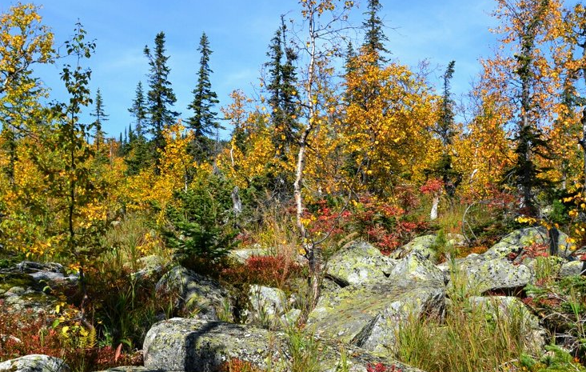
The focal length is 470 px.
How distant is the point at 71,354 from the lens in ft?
17.4

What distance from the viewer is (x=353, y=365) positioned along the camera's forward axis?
4.31 metres

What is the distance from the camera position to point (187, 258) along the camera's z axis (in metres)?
7.88

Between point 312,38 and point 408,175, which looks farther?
point 408,175

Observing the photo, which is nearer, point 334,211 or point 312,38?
point 312,38

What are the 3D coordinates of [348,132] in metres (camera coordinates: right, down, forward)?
(1.82, -1.72, 14.99)

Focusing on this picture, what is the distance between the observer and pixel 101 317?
6.32 metres

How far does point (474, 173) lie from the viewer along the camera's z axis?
68.3ft

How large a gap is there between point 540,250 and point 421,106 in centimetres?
958

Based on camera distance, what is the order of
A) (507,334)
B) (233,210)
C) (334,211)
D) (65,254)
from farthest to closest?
(233,210) → (334,211) → (65,254) → (507,334)

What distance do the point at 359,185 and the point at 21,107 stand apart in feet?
30.7

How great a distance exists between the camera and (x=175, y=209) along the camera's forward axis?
12.2 m

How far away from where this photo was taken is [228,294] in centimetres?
751

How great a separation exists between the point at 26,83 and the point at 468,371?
13400 mm

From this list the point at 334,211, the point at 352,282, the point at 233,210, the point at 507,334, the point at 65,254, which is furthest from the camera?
the point at 233,210

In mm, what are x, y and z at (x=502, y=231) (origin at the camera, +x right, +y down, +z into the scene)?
(5725, 1238, 12521)

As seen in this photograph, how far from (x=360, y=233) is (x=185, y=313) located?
752 cm

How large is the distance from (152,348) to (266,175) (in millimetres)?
17534

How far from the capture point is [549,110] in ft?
38.8

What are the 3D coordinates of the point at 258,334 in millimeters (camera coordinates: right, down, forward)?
(-357, 1597, 5120)

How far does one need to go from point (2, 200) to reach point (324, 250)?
278 inches

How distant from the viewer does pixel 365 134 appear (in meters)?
14.7
